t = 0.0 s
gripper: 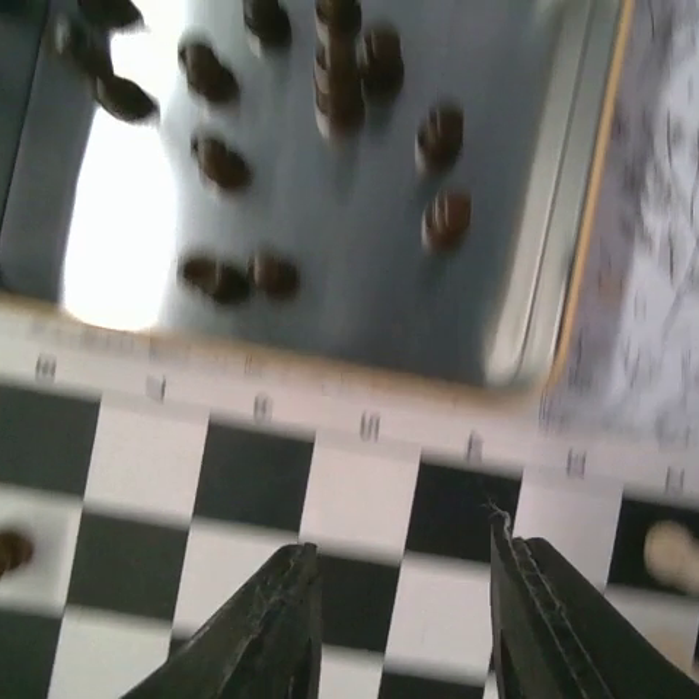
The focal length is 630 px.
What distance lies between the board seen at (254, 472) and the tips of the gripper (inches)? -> Approximately 5.2 inches.
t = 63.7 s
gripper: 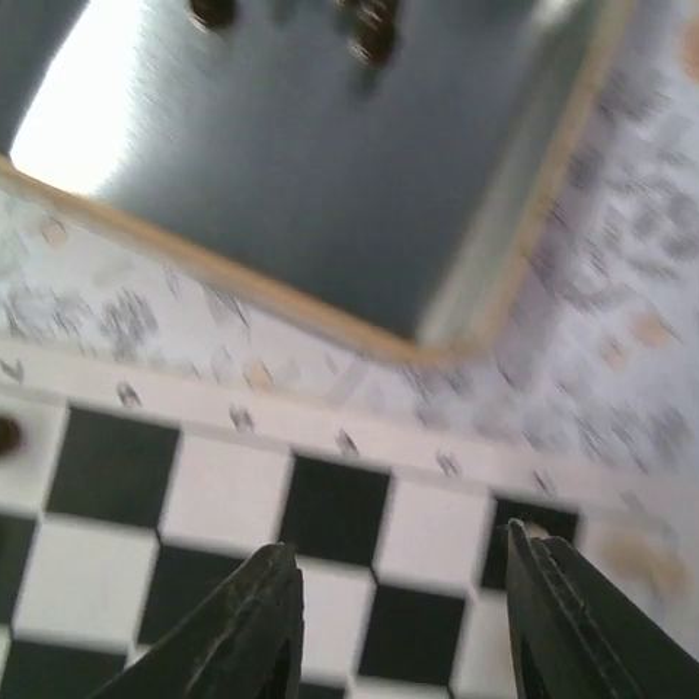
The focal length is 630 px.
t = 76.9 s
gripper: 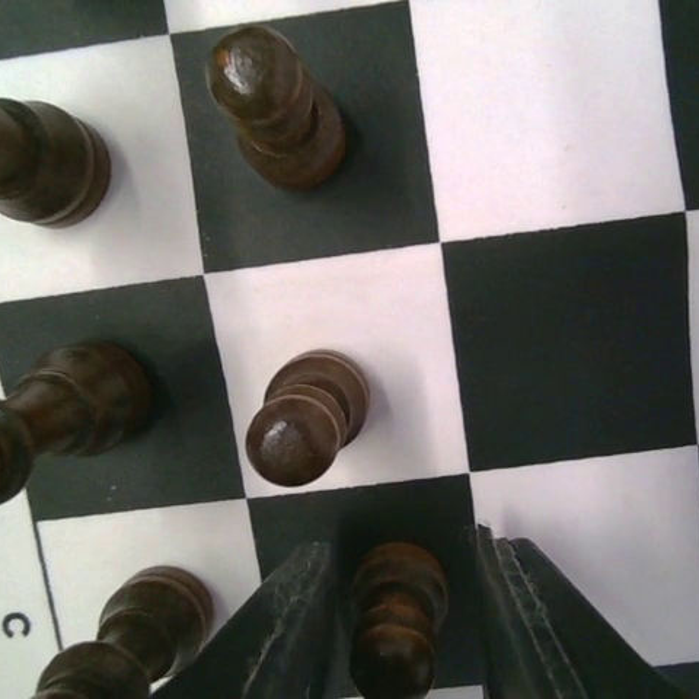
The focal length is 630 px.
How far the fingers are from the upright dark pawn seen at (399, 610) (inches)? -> Approximately 0.3 inches.
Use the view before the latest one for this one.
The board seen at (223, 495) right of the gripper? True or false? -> False.
